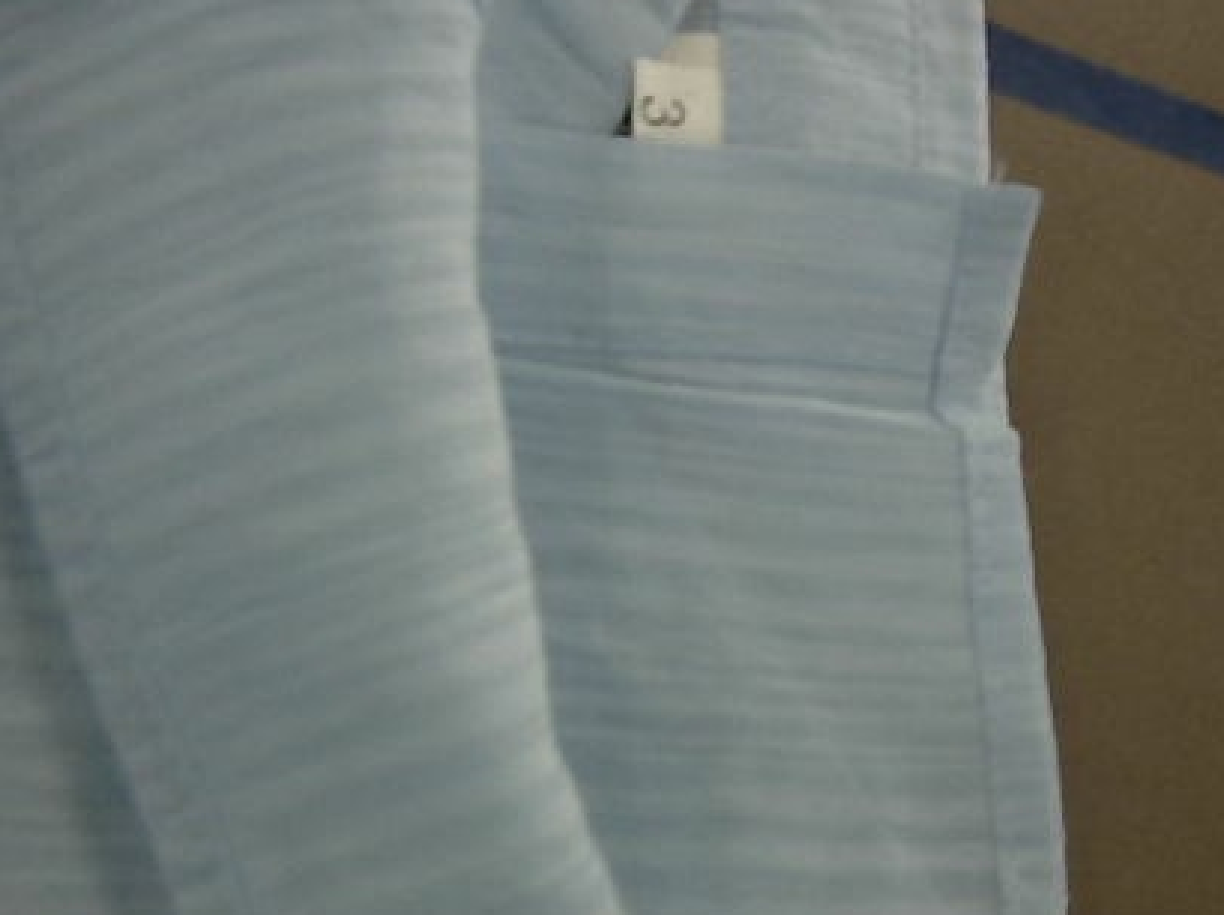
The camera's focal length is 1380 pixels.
- gripper aperture needed for the neck label at <677, 91>?
A. 2.3 cm
B. 1.2 cm
- B.
- Compute the depth of the neck label at <677, 91> in camera coordinates.
A. 9.1 cm
B. 64.7 cm
C. 33.7 cm
D. 17.6 cm
- D.
